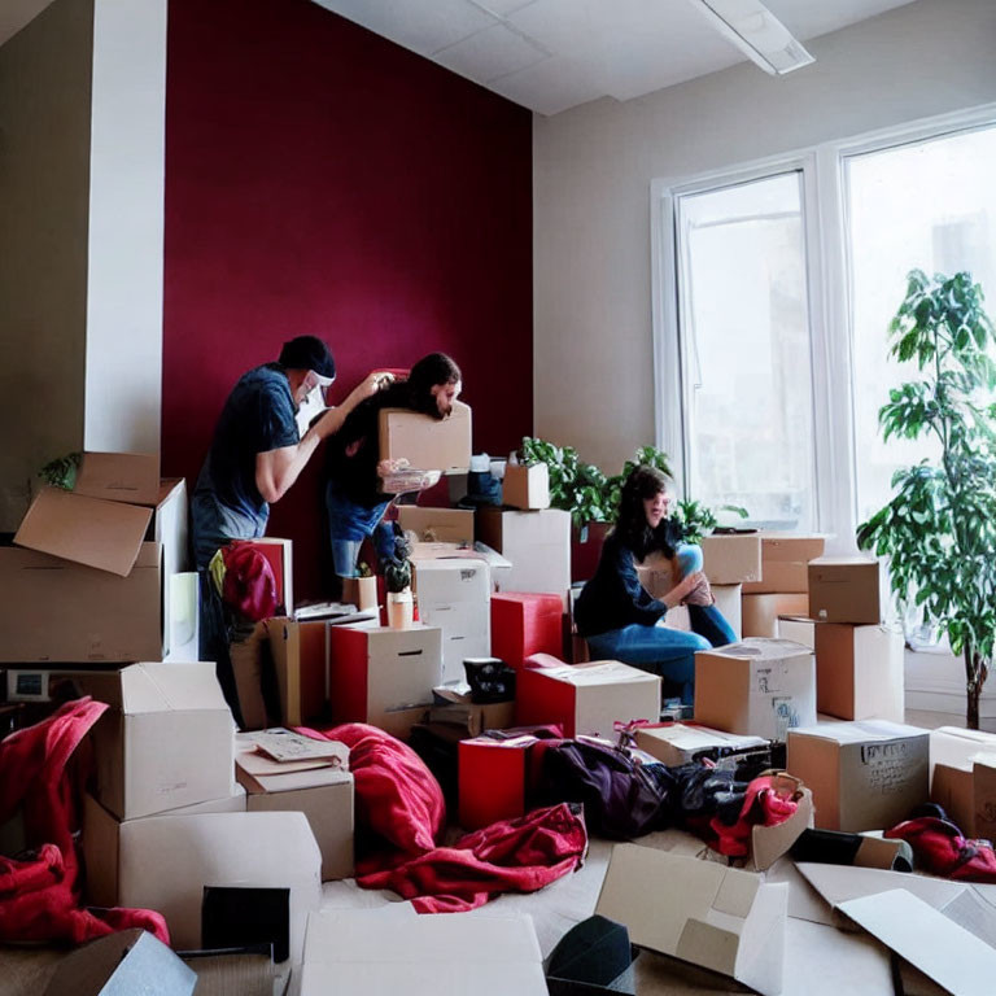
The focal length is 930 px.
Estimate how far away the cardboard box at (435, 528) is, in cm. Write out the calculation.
Endpoints: (398, 521), (474, 527)
Physical size ≈ 34.0 cm
Apparent size = √((474 - 398)² + (527 - 521)²) = 76 px
Distance = focal length × physical size / apparent size = 930 × 34.0 / 76 = 416.1 cm
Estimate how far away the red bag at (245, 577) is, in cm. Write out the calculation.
Endpoints: (249, 542), (249, 622)
Physical size ≈ 26.6 cm
Apparent size = 622 - 542 = 80 px
Distance = focal length × physical size / apparent size = 930 × 26.6 / 80 = 309.2 cm
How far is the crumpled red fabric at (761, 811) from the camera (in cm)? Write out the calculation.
Endpoints: (717, 852), (793, 779)
Physical size ≈ 26.5 cm
Apparent size = √((793 - 717)² + (852 - 779)²) = 105 px
Distance = focal length × physical size / apparent size = 930 × 26.5 / 105 = 234.7 cm
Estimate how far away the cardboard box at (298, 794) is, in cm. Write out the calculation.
Endpoints: (325, 740), (325, 881)
Physical size ≈ 34.1 cm
Apparent size = 881 - 740 = 141 px
Distance = focal length × physical size / apparent size = 930 × 34.1 / 141 = 224.9 cm
